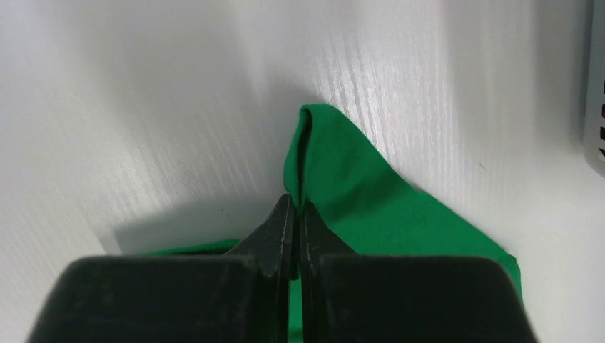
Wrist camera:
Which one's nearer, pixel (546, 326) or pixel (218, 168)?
pixel (218, 168)
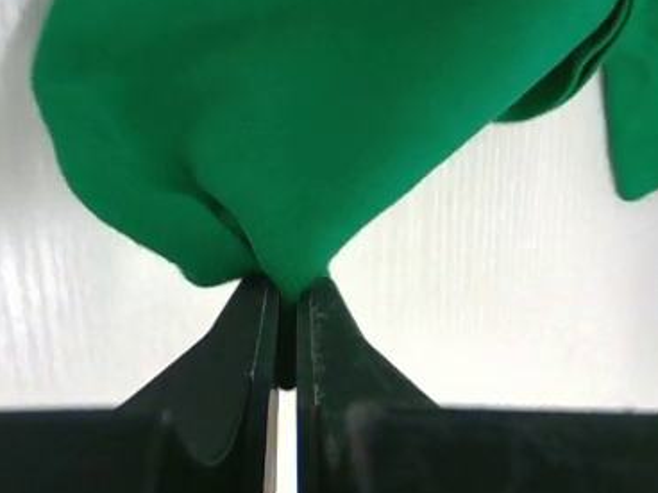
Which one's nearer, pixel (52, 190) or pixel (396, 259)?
pixel (52, 190)
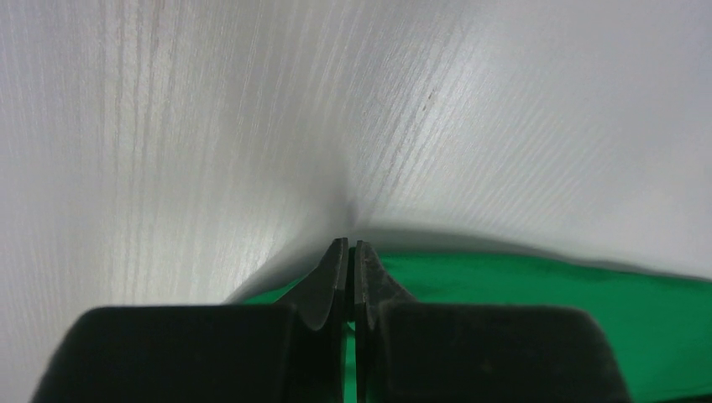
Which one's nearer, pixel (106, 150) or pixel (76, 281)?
pixel (106, 150)
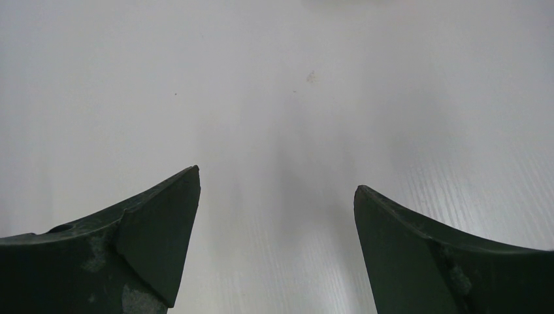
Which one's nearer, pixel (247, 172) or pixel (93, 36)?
pixel (247, 172)
